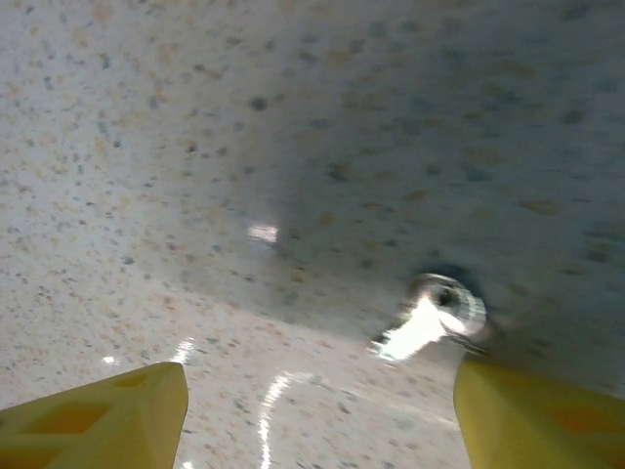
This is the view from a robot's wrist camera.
sensor-to-key at pixel x=430, y=317 distance ... 0.090 meters
measured depth of the table at pixel x=147, y=147 ... 0.104 meters
the spot at pixel x=374, y=296 depth (from camera) ... 0.094 meters
the spot at pixel x=413, y=319 observed depth ... 0.092 meters
the spot at pixel x=363, y=229/the spot at pixel x=157, y=254 farther from lens ... the spot at pixel x=157, y=254
distance from camera to the spot at pixel x=93, y=419 ... 0.072 meters
